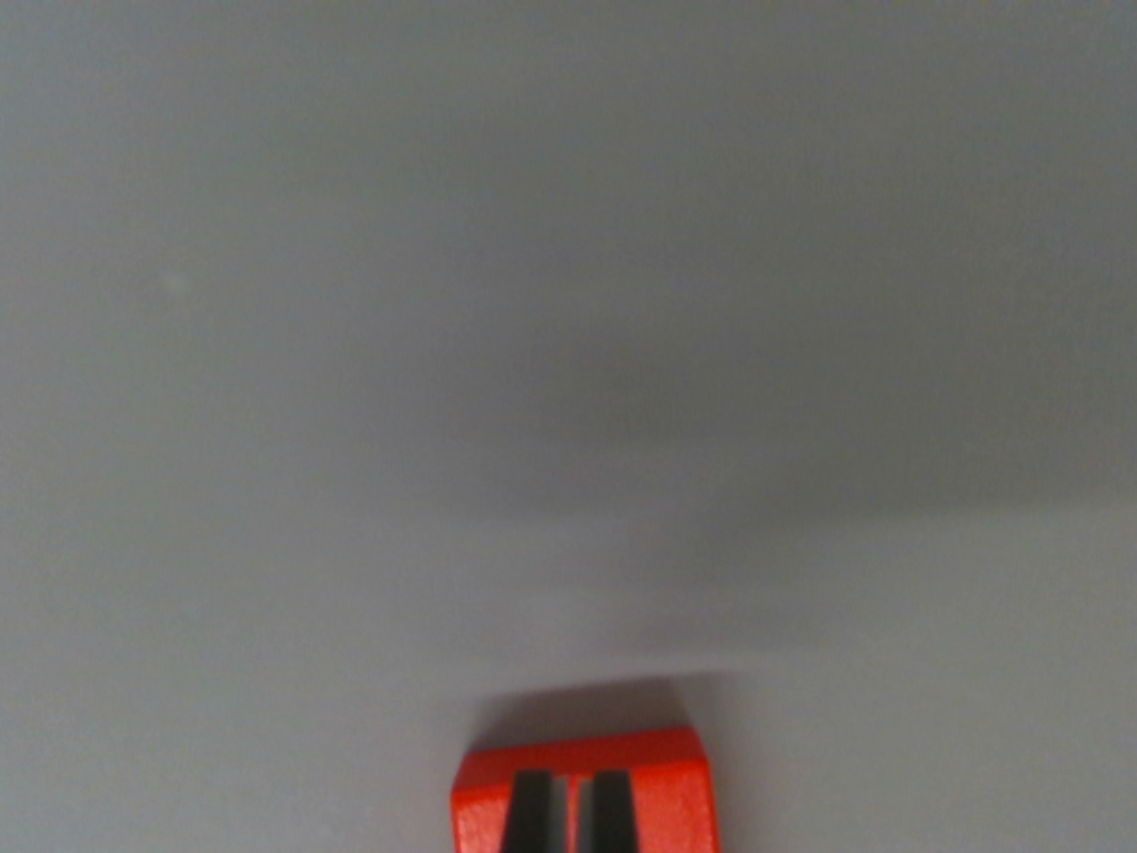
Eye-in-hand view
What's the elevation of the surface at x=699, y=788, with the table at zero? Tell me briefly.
Its height is 2.3 centimetres.

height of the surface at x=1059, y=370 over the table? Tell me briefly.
Its height is 0.0 centimetres.

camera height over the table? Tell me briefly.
The camera is at 20.8 centimetres.

